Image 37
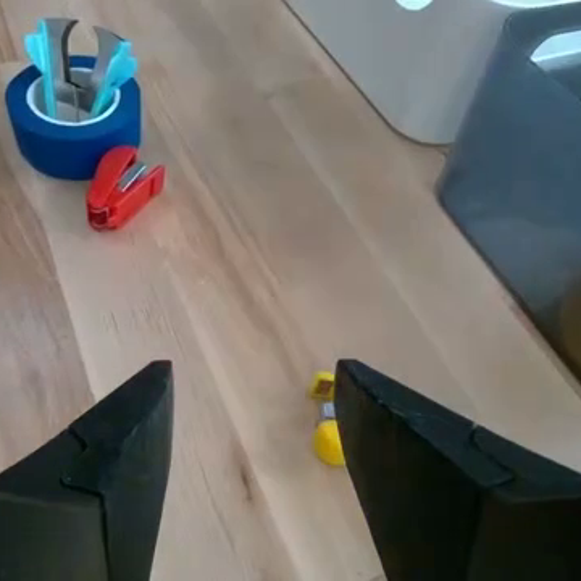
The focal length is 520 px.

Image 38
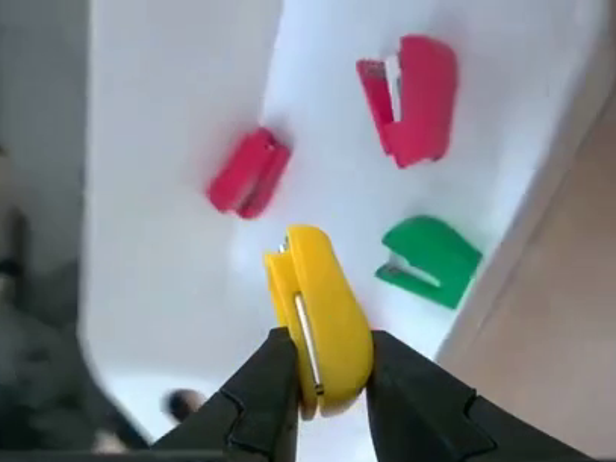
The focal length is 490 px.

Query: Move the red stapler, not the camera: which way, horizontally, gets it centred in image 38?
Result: Left.
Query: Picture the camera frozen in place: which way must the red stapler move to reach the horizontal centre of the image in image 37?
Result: Right.
